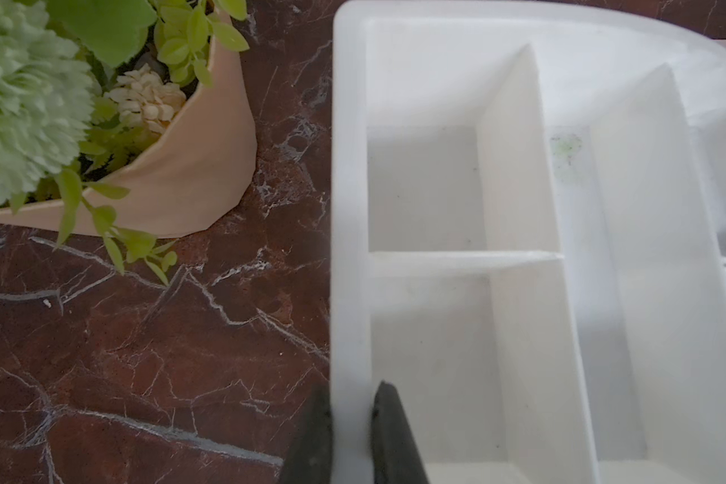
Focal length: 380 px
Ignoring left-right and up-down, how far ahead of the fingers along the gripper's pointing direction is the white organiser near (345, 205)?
2.8 centimeters
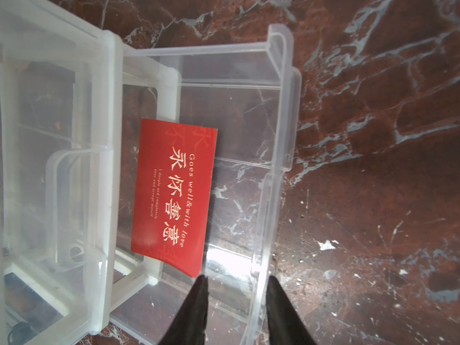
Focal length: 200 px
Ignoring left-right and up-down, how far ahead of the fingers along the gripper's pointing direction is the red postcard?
11.0 centimeters
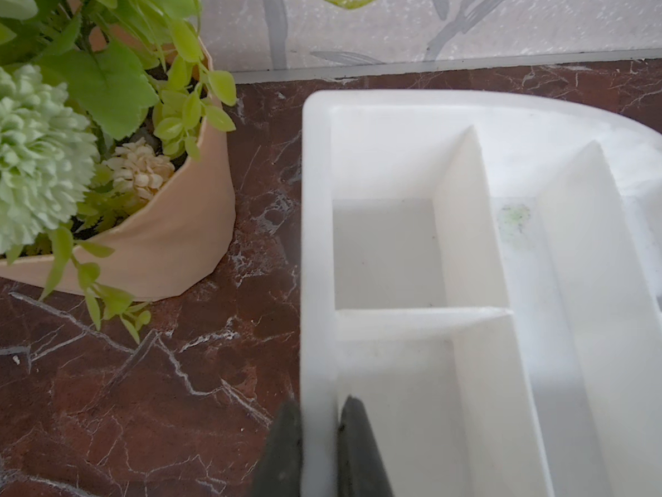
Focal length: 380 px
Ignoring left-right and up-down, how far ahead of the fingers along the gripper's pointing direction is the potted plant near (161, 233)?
13.6 centimeters
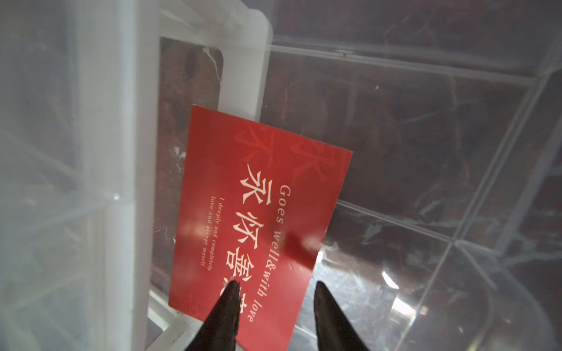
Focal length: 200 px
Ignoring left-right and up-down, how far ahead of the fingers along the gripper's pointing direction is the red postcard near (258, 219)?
3.0 centimeters
